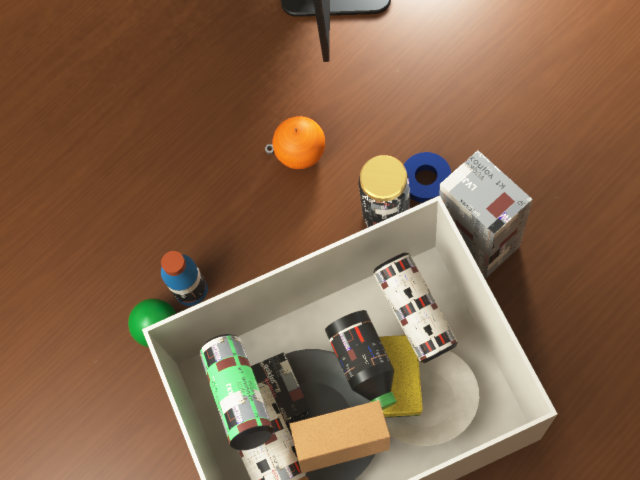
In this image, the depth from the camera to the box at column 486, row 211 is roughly 1.27 m.
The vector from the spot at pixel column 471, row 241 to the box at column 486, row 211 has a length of 0.09 m.
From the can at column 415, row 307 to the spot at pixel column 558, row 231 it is 0.28 m.
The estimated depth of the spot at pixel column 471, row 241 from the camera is 1.35 m.
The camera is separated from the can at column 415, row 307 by 1.27 m.
